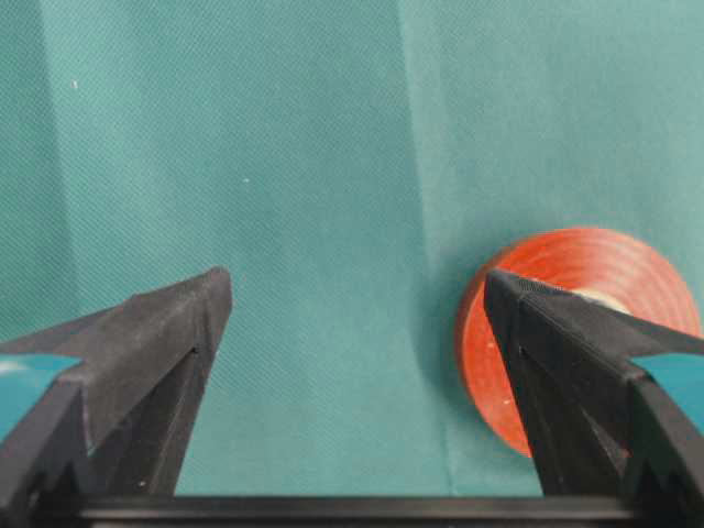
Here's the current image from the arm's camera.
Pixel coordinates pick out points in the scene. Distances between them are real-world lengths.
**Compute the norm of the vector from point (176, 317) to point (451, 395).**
5.2 inches

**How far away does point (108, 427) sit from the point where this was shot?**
3.9 inches

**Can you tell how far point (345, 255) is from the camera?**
9.2 inches

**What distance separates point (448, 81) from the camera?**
9.3 inches

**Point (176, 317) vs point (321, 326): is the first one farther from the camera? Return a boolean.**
false

